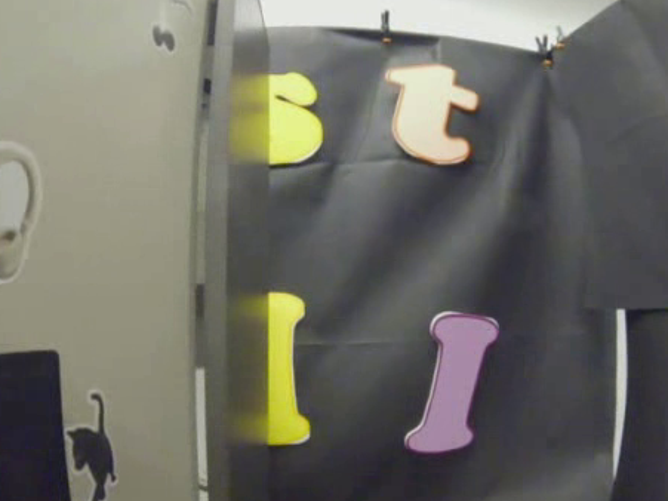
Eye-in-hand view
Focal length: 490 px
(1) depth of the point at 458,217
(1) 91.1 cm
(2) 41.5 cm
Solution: 1
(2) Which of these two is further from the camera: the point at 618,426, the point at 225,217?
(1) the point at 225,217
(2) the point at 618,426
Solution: 2
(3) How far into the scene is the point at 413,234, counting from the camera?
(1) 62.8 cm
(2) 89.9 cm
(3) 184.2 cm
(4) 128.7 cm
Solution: 2
